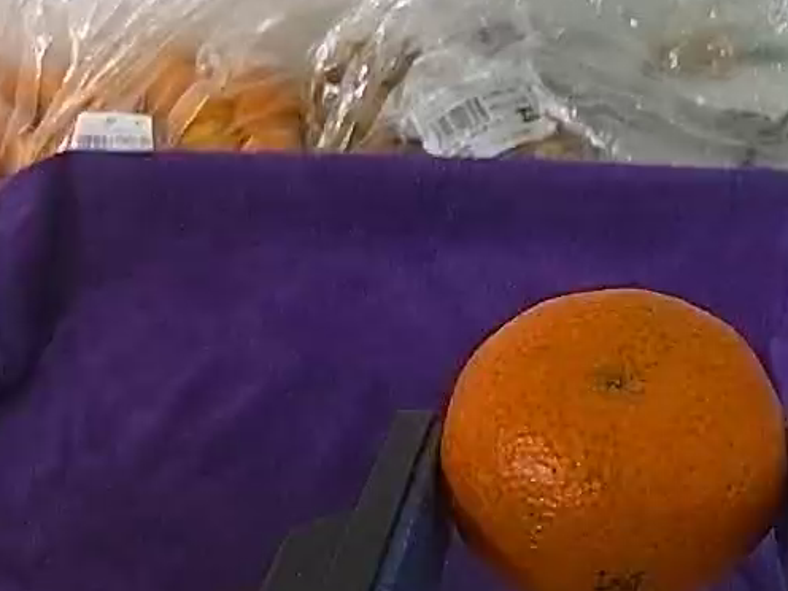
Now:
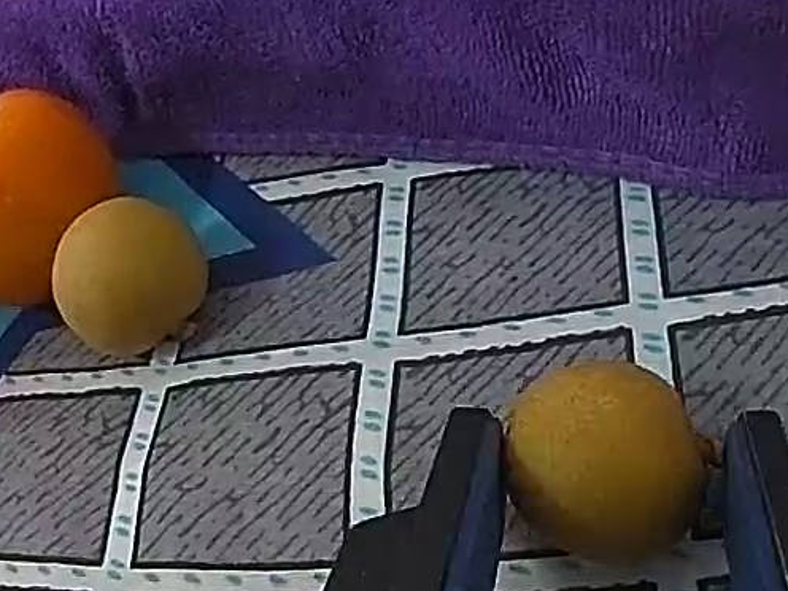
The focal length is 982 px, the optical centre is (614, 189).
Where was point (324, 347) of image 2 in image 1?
out of view
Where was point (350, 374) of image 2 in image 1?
out of view
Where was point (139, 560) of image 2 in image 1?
out of view
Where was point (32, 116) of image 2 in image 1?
out of view
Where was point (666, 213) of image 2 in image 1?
out of view
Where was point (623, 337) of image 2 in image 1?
out of view
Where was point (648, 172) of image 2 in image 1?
out of view
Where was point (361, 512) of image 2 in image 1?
out of view
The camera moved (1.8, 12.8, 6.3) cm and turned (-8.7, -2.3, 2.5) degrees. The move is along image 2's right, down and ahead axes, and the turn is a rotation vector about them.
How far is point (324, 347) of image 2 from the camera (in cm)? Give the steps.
Match in image 1: out of view, so can't triangulate
Depth: about 15.2 cm
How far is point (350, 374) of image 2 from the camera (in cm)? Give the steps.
Match in image 1: out of view, so can't triangulate
Depth: about 14.7 cm
